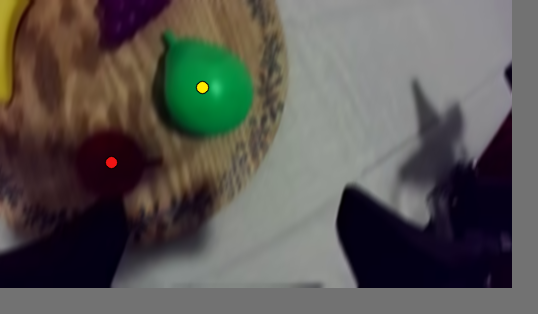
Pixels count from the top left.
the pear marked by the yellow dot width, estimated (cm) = 6.5
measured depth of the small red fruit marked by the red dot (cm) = 22.3
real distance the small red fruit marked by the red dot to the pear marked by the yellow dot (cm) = 8.4
